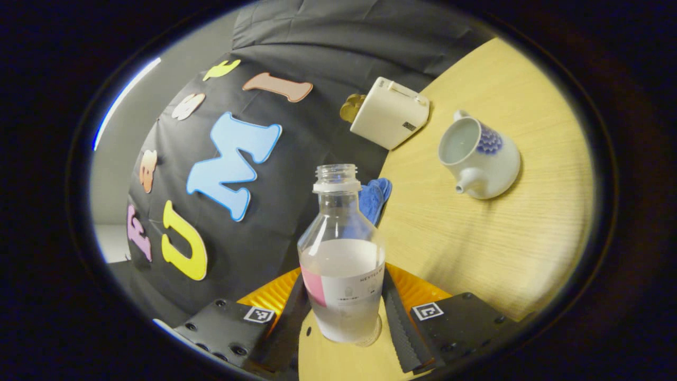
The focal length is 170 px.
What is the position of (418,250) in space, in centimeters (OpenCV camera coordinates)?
(12.1, 10.0, 22.3)

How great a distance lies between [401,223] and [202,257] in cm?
74.0

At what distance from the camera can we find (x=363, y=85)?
0.571 metres

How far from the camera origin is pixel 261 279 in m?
0.511

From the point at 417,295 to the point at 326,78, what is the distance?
31.08 inches

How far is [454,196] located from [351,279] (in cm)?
19.9

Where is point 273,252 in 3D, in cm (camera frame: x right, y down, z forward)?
(-22.5, 23.3, 52.1)

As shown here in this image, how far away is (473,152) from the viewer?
101 millimetres

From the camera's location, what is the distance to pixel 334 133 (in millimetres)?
558

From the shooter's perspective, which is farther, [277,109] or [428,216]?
[277,109]

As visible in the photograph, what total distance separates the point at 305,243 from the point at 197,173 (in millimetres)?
674

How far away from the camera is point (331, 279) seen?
0.087m

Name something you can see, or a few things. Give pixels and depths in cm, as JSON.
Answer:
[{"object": "table", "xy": [476, 248], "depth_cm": 12.2}, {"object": "toaster", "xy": [390, 112], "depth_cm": 34.7}, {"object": "bottle", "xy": [341, 254], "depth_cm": 9.2}, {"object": "teapot", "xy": [480, 157], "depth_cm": 10.1}]

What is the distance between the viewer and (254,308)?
0.063 m

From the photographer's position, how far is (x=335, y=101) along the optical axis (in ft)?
1.842

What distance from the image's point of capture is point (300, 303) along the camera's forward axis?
0.089m

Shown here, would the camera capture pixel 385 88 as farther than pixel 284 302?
Yes

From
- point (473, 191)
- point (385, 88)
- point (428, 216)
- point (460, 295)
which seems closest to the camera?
point (460, 295)
